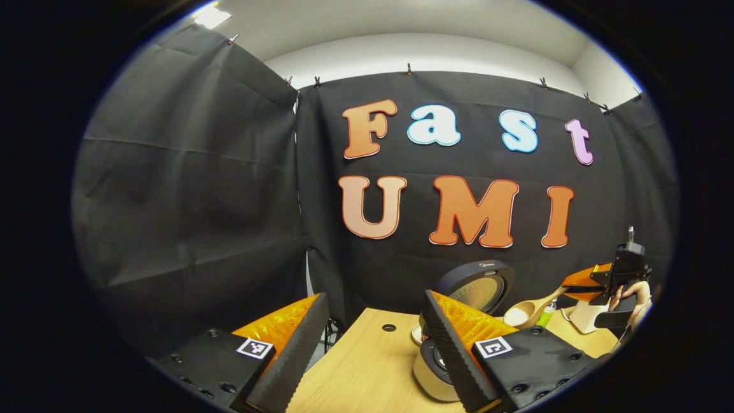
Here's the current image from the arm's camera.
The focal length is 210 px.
**Let me know the depth of the round rice cooker lid near column 480, row 286. Measure in inches. Round it.**
~15 in

**Which has more distance from the camera: the spot at column 240, row 153 or the spot at column 511, row 333?**
the spot at column 240, row 153

**depth from camera for the spot at column 465, row 166
Measure in inches. Round it.**
~31 in

**What is the direct line distance between the round rice cooker lid near column 480, row 286 and the spot at column 240, row 153? Measure in inches. Round it.**
~37 in

**Which lies at the greater depth: the spot at column 388, row 240 or the spot at column 364, row 354?**
the spot at column 388, row 240

**camera to the spot at column 345, row 82 distance pls
Measure in inches. Round it.**
~38 in

**what is distance of the spot at column 448, row 306 to the camera
Measure in inches. Round it.**
~5 in

**Estimate the real-world distance between the spot at column 448, row 306 and the spot at column 465, row 166. Measure in inches. Round it.**
~32 in

